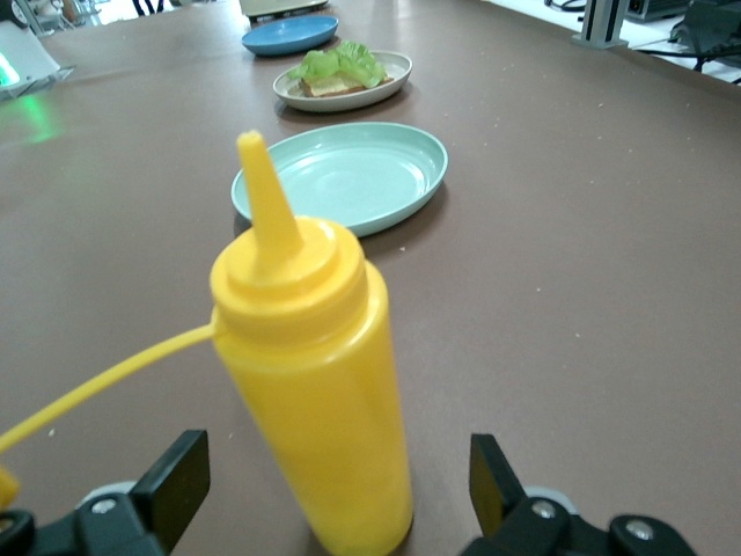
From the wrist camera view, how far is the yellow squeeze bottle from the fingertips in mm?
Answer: Roughly 82 mm.
